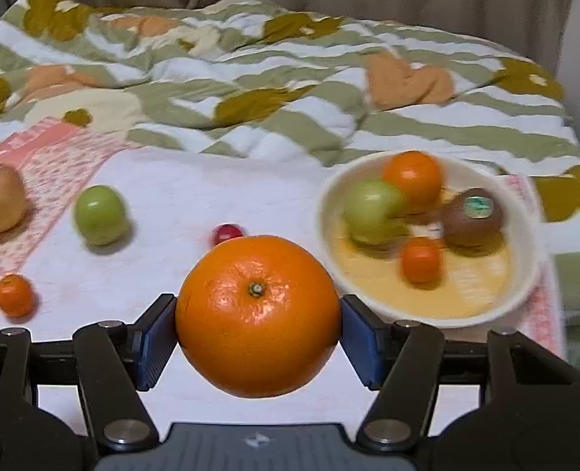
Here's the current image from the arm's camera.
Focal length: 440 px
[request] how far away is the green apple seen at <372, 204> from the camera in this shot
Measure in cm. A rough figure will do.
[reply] 35 cm.
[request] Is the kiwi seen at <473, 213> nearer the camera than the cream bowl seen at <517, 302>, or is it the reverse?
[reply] The cream bowl is the nearer one.
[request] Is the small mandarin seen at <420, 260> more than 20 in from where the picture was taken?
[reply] No
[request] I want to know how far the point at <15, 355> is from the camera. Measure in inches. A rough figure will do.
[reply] About 3 in.
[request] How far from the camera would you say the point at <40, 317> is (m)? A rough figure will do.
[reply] Its depth is about 0.33 m.
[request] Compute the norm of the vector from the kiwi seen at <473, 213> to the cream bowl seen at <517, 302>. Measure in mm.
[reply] The distance is about 88 mm.
